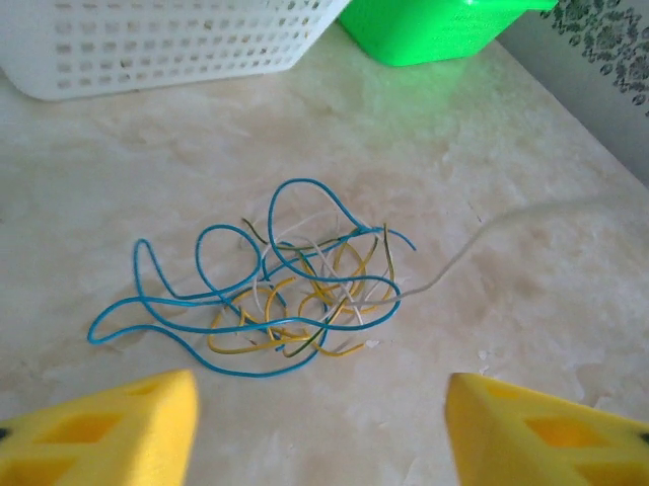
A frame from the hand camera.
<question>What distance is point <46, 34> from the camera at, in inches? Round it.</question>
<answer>7 inches</answer>
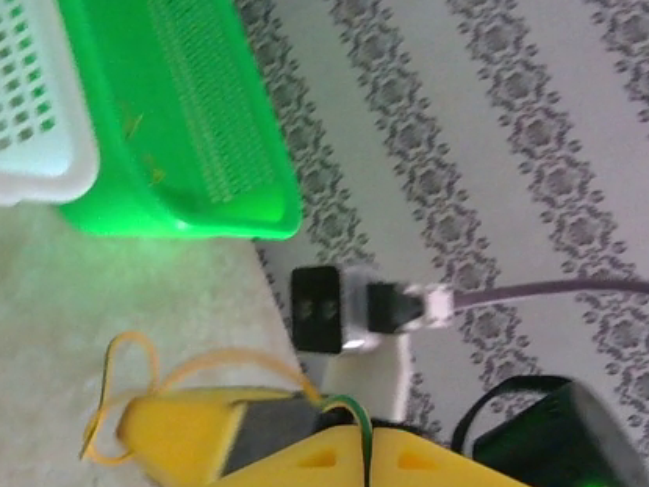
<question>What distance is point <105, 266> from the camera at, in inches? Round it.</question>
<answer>19 inches</answer>
